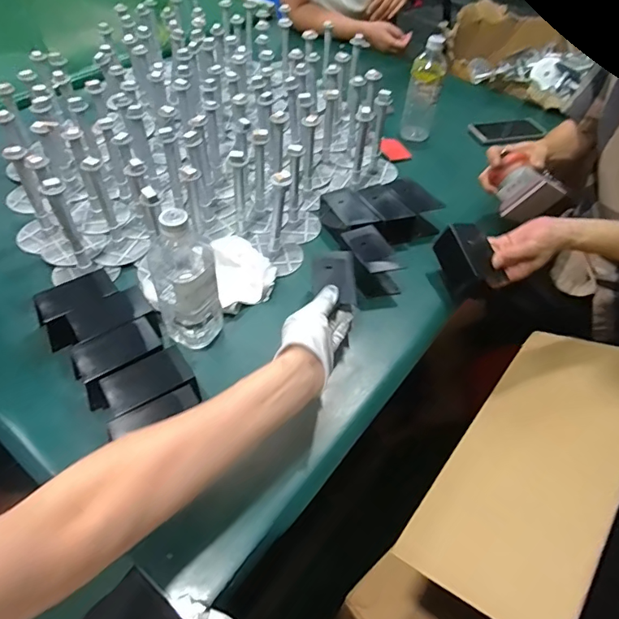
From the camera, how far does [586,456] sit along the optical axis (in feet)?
2.005

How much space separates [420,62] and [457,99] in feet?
0.915

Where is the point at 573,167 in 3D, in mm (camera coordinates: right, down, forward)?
(555, -297, 963)

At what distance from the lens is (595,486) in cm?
57.6

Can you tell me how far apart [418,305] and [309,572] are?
0.673 meters

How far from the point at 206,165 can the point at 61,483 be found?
55.9cm

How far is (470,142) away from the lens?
1058mm

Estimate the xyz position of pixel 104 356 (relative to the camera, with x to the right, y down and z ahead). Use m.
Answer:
(-0.241, 0.055, 0.540)

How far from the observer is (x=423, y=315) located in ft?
2.280

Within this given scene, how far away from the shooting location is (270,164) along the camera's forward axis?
79.9 cm

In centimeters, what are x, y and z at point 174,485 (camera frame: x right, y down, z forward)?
(-11.3, 14.7, 38.3)

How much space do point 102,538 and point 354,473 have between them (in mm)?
826

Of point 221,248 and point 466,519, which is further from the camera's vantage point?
point 221,248

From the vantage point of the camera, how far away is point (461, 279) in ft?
2.143

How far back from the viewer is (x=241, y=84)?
2.828 ft

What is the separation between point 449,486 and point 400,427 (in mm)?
494

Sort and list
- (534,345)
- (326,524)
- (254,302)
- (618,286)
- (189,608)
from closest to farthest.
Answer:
1. (189,608)
2. (254,302)
3. (534,345)
4. (618,286)
5. (326,524)

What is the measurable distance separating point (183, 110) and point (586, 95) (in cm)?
75.4

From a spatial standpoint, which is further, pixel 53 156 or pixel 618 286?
pixel 618 286

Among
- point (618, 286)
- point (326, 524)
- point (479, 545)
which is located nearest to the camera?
point (479, 545)

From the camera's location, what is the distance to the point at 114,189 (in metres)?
0.815

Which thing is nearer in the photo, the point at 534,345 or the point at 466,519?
the point at 466,519

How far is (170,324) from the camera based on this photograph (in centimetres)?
62.0
